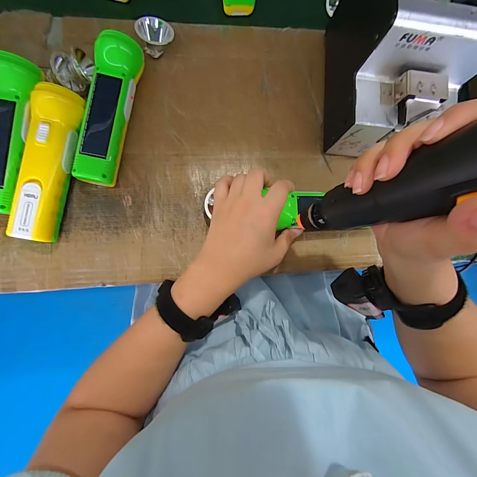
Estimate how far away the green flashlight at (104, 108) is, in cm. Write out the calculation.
Edges: (122, 32), (95, 184)
Physical size: about 17.9 cm
Apparent size = sqrt((122 - 95)^2 + (184 - 32)^2) = 154 px
Focal length: about 270 px
Distance from the camera = focal length * physical size / apparent size = 270 * 17.9 / 154 = 31.4 cm
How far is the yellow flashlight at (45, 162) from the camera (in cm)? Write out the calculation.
Edges: (61, 86), (32, 241)
Physical size: about 17.4 cm
Apparent size = sqrt((61 - 32)^2 + (241 - 86)^2) = 158 px
Distance from the camera = focal length * physical size / apparent size = 270 * 17.4 / 158 = 29.7 cm
